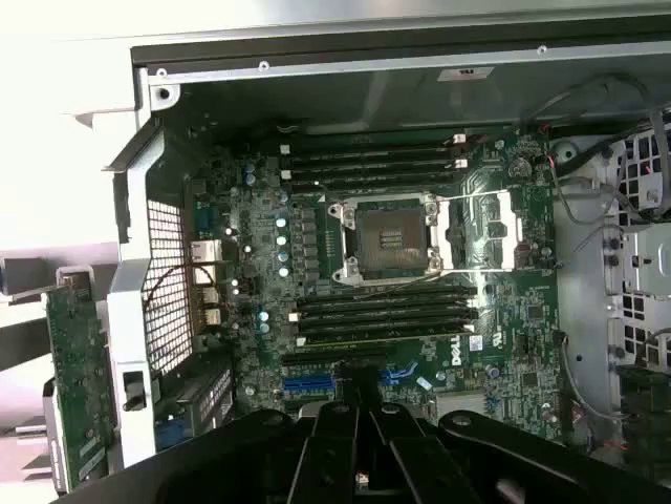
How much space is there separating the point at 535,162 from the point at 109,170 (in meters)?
0.322

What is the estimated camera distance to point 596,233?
37.1cm

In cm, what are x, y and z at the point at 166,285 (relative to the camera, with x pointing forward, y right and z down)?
(26.9, -11.0, 1.8)

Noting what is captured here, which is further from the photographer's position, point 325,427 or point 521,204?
point 521,204

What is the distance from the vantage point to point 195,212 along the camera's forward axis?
33.8cm

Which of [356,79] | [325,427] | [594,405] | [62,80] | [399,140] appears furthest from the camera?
[594,405]

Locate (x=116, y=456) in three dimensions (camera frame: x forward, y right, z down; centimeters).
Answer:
(33.5, -17.9, 16.3)

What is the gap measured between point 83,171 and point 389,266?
0.929ft

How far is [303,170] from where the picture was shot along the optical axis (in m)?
0.344

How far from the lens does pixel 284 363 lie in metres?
0.348

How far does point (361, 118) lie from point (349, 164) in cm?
4.2

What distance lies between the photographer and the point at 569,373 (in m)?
0.355

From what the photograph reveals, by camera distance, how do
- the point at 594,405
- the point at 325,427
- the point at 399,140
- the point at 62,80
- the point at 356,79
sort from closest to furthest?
the point at 325,427 → the point at 62,80 → the point at 356,79 → the point at 399,140 → the point at 594,405

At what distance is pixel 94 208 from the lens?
365mm

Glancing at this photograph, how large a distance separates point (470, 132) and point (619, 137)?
0.442 feet

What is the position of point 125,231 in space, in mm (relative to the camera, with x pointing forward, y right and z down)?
(215, -110, -13)

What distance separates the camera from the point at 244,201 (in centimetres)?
34.8

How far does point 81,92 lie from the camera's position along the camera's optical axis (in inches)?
7.78

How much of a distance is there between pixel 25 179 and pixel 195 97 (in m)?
0.240

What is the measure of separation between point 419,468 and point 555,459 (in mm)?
31

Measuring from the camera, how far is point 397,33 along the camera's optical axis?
20.0 centimetres

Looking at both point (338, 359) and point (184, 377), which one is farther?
point (338, 359)

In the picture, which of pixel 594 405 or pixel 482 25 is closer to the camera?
pixel 482 25
